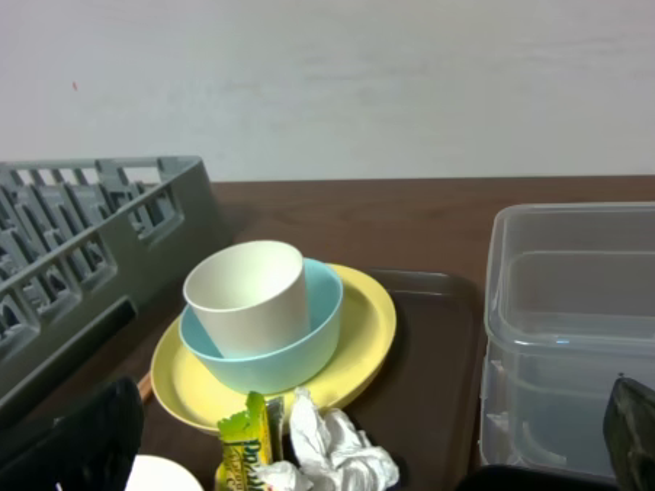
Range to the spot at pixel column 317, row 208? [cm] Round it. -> Around 59 cm.
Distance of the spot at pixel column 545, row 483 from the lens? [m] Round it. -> About 0.20 m.
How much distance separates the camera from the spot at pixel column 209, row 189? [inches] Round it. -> The depth is 21 in.
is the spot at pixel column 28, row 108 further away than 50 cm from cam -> yes
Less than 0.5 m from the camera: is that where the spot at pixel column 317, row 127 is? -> no
